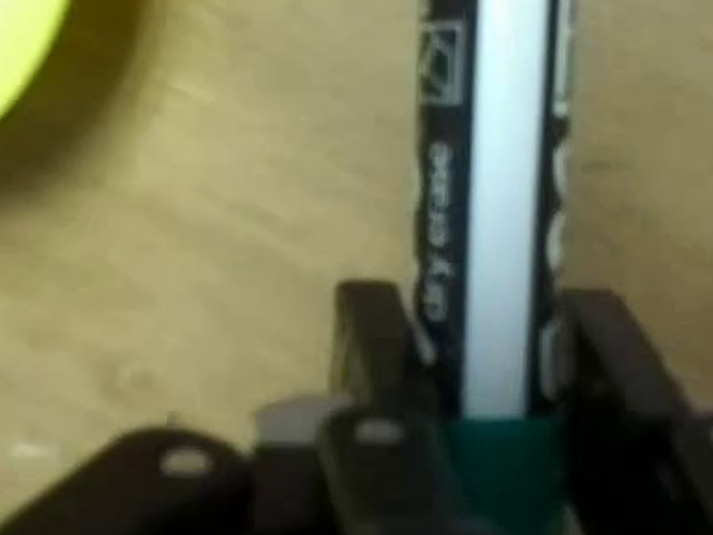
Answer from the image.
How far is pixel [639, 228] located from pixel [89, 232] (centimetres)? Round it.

16 cm

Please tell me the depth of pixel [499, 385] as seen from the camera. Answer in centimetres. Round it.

15 cm

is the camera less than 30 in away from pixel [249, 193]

yep

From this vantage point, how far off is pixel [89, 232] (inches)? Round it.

16 in

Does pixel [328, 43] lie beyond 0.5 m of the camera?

nope

